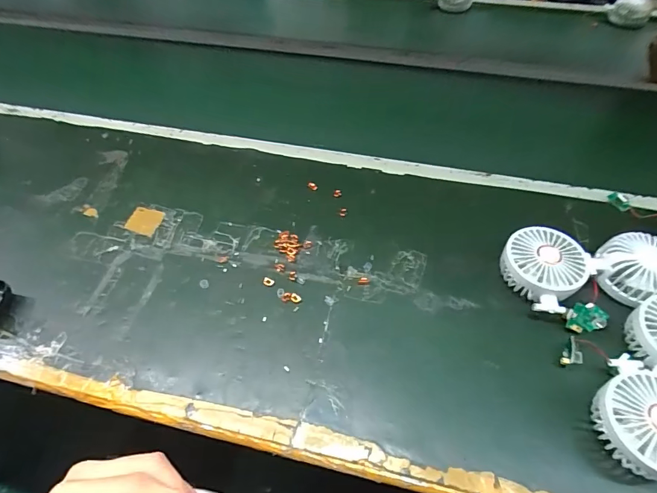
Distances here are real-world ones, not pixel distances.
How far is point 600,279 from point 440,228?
19.1 centimetres

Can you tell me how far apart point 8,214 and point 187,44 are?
21.29 inches

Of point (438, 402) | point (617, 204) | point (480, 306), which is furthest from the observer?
point (617, 204)

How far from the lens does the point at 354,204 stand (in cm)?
56.0

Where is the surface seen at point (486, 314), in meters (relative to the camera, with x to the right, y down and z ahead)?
(0.182, 0.079, 0.455)

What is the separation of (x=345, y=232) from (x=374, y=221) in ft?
0.149

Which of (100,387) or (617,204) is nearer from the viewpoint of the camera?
(100,387)

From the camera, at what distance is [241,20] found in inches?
46.64

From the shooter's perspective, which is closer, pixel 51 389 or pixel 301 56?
pixel 51 389

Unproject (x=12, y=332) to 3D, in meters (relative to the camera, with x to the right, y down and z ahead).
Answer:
(-0.353, 0.096, 0.441)

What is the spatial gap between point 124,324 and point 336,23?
3.281ft

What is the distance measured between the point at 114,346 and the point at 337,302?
0.832ft

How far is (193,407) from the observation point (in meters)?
0.396

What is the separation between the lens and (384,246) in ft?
1.677

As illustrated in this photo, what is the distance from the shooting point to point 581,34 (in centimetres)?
92.6

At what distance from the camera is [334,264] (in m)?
0.501

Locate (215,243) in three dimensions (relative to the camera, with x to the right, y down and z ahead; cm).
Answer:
(-14.9, -0.4, 52.1)

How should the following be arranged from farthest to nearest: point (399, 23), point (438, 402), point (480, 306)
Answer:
point (399, 23) → point (480, 306) → point (438, 402)

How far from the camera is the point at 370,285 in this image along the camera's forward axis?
482 mm

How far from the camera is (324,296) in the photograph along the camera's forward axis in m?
0.472

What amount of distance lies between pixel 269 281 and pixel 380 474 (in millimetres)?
239

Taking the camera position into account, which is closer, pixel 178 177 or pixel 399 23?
pixel 178 177

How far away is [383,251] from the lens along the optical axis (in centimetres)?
50.7
